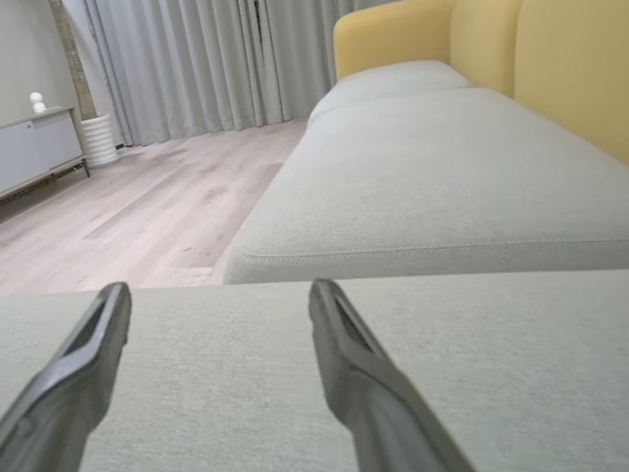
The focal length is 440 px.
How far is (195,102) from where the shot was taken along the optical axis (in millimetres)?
3702

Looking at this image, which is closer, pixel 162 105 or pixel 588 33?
pixel 588 33

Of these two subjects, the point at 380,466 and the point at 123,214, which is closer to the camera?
the point at 380,466

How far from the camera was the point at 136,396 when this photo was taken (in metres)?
0.27

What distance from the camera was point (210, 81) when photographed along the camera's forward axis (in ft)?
11.88

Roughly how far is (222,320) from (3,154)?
244.2 centimetres

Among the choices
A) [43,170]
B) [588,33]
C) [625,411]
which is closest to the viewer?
[625,411]

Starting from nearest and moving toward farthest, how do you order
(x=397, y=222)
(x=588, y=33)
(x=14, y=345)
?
(x=14, y=345), (x=397, y=222), (x=588, y=33)

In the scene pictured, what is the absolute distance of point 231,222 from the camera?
1.69 m

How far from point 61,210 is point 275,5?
222.9 cm

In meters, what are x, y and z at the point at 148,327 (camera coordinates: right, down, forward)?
(-0.142, 0.080, 0.360)

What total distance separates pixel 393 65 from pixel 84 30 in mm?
2636

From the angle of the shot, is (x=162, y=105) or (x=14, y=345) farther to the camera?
(x=162, y=105)

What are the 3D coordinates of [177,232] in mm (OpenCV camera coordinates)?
(-528, -14, 1656)

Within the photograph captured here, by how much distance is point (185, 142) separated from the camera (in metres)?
3.54

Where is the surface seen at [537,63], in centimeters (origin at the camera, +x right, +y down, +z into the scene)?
(53.9, -42.5, 124.5)

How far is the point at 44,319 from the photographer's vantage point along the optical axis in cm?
40.1

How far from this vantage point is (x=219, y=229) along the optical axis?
64.23 inches

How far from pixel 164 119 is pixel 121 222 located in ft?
7.25

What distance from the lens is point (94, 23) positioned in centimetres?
350.4

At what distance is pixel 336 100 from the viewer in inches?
69.50

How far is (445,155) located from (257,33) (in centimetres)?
312.1

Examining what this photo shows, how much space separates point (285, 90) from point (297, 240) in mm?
3231
